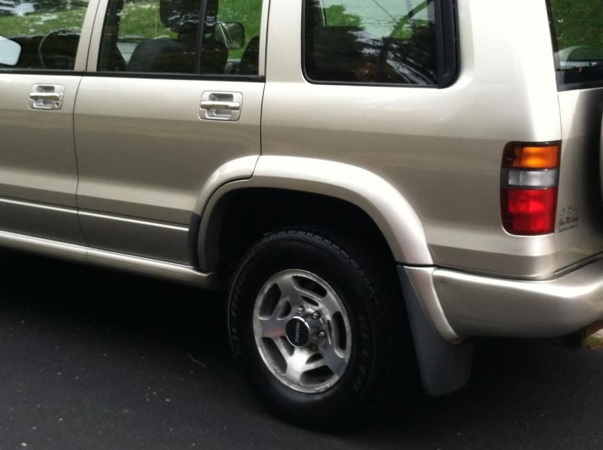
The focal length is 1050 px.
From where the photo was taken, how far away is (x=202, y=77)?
430cm

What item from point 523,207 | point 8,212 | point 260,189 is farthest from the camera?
point 8,212

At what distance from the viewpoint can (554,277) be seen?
3578mm

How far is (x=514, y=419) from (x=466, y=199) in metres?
1.20

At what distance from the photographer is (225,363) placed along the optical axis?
492 centimetres

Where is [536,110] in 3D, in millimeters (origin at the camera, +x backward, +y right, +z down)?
(-3422, 773, -377)

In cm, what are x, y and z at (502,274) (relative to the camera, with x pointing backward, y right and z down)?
(-356, 68, 17)

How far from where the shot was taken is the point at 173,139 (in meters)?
4.34

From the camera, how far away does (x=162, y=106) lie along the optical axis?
172 inches

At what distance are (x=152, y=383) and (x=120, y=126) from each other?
3.76 feet

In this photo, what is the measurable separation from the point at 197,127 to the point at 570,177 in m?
1.52

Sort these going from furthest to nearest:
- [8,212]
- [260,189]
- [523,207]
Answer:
[8,212], [260,189], [523,207]

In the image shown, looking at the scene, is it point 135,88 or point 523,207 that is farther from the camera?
point 135,88

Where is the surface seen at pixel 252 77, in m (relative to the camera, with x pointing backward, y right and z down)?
(-4.13, -0.20, -0.58)

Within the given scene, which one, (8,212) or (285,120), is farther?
(8,212)

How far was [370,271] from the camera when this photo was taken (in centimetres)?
388

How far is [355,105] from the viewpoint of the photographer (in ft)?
12.5

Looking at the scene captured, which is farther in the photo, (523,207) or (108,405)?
(108,405)

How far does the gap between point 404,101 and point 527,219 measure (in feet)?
1.97

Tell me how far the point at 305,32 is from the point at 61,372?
1.98 metres

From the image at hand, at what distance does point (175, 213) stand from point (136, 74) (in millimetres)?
649

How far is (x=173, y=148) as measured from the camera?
4350mm

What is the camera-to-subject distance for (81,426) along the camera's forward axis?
4.24 m
